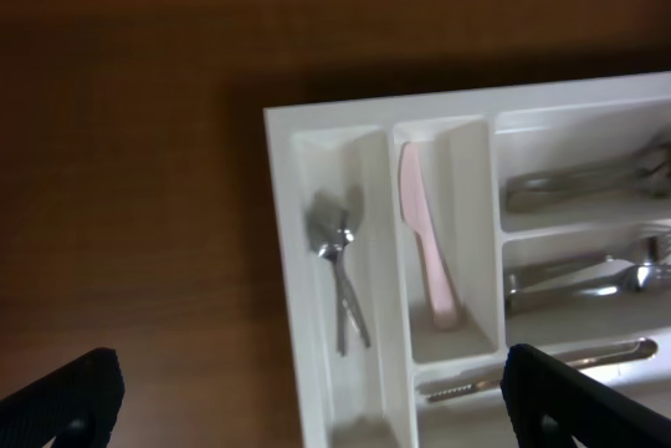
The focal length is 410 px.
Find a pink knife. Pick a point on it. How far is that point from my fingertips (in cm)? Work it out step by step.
Where the fingertips would meet: at (311, 367), depth ≈ 9.5 cm
Pink knife: at (411, 186), depth ≈ 36.5 cm
Forward = object depth - fingertip depth = 36.5 - 9.5 = 27.0 cm
Right of the fingertips ≈ 8.8 cm
Down from the fingertips ≈ -6.9 cm
Straight-line distance = √(forward² + right² + down²) = √(27.0² + 8.8² + (-6.9)²) = 29.2 cm
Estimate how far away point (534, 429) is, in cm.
8.4
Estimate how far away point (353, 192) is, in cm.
36.2
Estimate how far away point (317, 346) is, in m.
0.35
